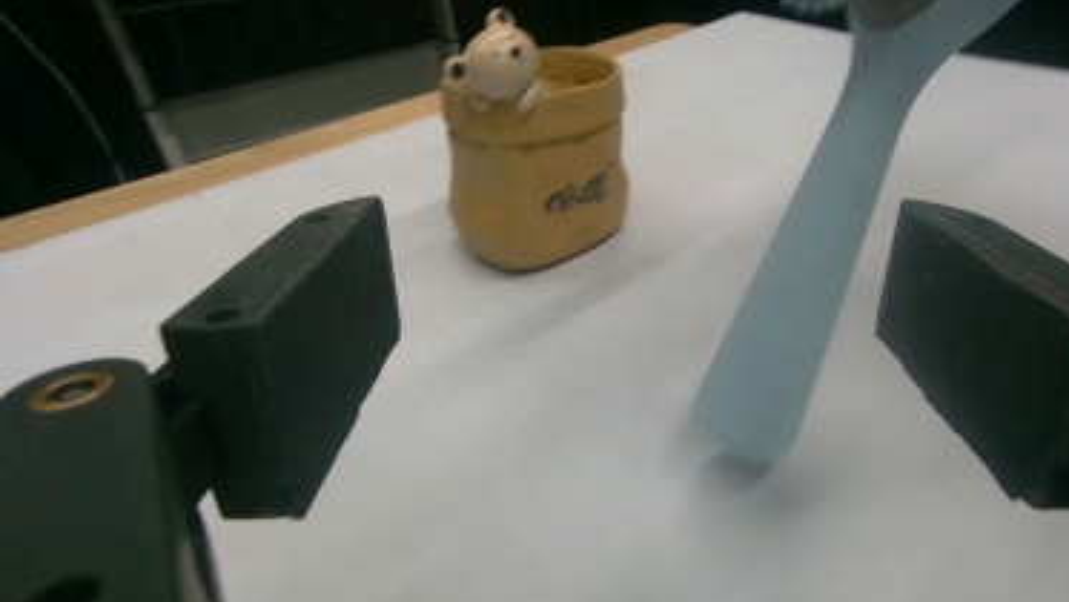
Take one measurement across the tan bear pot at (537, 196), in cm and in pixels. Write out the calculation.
True size ≈ 7.3 cm
Opposite edges: (453, 166), (621, 153)
Apparent size = √((621 - 453)² + (166 - 153)²) = 169 px
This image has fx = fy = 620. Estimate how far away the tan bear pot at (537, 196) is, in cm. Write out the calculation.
Depth = focal length × true size / apparent size = 620 × 7.3 / 169 = 26.8 cm
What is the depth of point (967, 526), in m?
0.171
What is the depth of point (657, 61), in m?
0.525
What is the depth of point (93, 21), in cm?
125.1
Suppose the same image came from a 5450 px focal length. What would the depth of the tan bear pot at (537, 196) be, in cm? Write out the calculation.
Depth = focal length × true size / apparent size = 5450 × 7.3 / 169 = 235.4 cm
